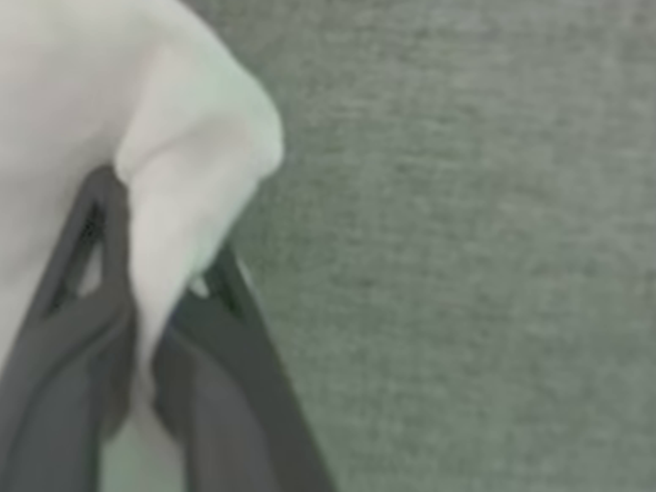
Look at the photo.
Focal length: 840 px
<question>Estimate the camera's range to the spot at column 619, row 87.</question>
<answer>about 4.1 in</answer>
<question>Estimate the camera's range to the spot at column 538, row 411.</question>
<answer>about 4.6 in</answer>
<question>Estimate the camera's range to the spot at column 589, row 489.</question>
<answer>about 4.9 in</answer>
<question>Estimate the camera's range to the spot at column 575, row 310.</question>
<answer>about 4.5 in</answer>
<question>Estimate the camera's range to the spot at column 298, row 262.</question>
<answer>about 4.0 in</answer>
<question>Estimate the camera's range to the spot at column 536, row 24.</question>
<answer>about 3.9 in</answer>
